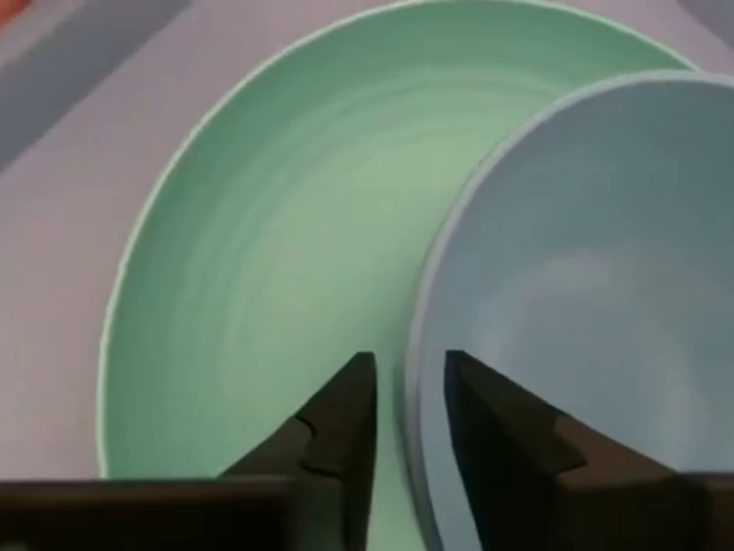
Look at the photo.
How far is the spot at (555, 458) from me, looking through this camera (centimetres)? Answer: ~6.1cm.
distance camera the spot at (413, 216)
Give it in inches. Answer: ~7.2in.
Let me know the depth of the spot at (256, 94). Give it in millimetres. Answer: ~149mm.
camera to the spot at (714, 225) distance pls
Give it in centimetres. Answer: ~14.6cm.
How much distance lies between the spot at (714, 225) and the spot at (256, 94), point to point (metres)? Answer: ~0.142m.
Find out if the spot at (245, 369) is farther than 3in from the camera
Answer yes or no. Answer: Yes.
